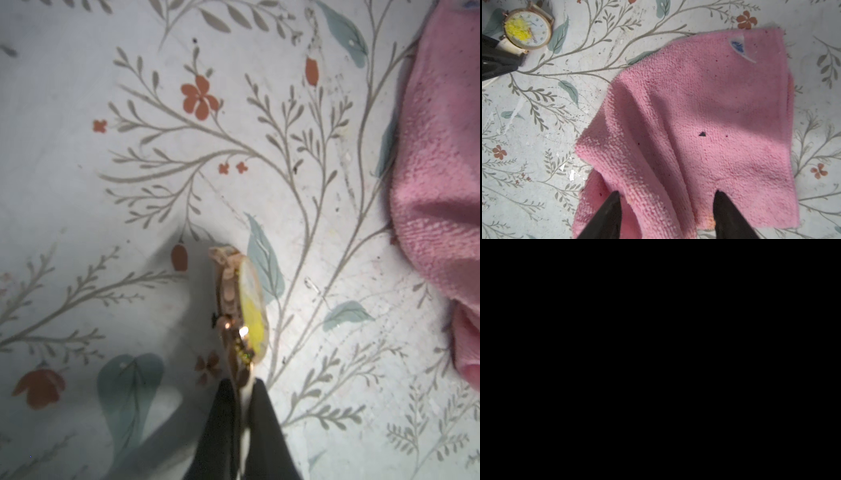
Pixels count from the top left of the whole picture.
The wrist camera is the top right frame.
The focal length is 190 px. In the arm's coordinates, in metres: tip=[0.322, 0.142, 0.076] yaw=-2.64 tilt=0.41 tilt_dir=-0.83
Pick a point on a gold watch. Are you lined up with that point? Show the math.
Gold watch: at (527, 28)
Going straight down, the gripper lands at: (678, 157)
Error right in the image ≈ -0.125 m
Error up in the image ≈ 0.098 m
Image right, in the arm's axes = (cos(yaw), sin(yaw)) = (cos(-2.64), sin(-2.64)) = (-0.877, -0.481)
Image up, in the arm's axes = (-sin(yaw), cos(yaw)) = (0.481, -0.877)
Move = error right · image right + error up · image up = -0.125 · (-0.877, -0.481) + 0.098 · (0.481, -0.877) = (0.157, -0.026) m
Target = tip + move = (0.322, 0.142) + (0.157, -0.026) = (0.479, 0.116) m
Length of the move = √(0.157² + (-0.026)²) = 0.159 m
Lined up (within 0.02 m)? 0.159 ≥ 0.02, so no
